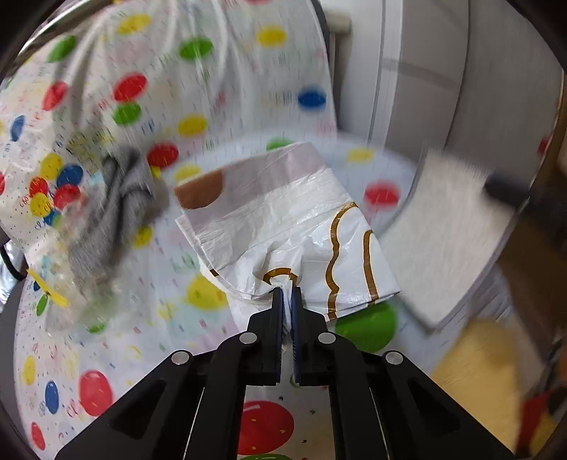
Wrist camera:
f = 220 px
Input: Which is at a greater distance from the camera, the spot at pixel (219, 80) or the spot at pixel (286, 305)?
Output: The spot at pixel (219, 80).
Input: How much distance separates the camera from the chair seat near (149, 340)?
Output: 12.4 cm.
Input: farther from camera: the spot at pixel (130, 195) than the spot at pixel (279, 151)?
Output: Yes.
Input: Would you say the spot at pixel (209, 346) lies more than 23 cm from where the camera is?
Output: No.
Input: So how far away from us is the spot at pixel (202, 130) in this picture?
Output: 28.5 cm.
Input: Please report the distance between the lens and the spot at pixel (206, 126).
Output: 28.4 cm.
